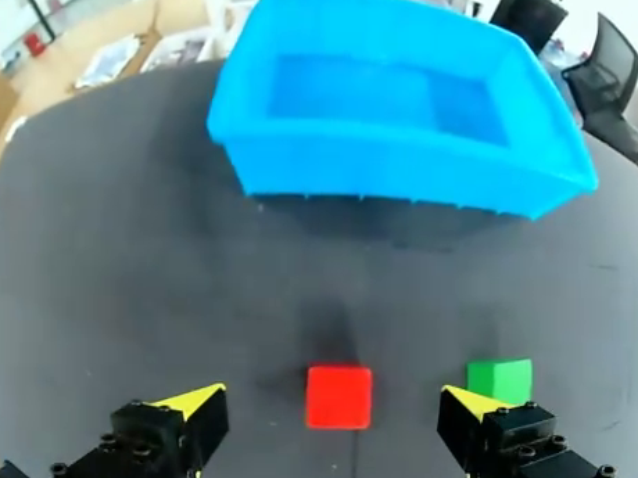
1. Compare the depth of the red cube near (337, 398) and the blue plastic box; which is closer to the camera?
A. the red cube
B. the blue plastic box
A
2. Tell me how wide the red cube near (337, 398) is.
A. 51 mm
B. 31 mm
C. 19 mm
B
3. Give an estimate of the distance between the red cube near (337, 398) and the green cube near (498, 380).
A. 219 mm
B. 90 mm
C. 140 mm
B
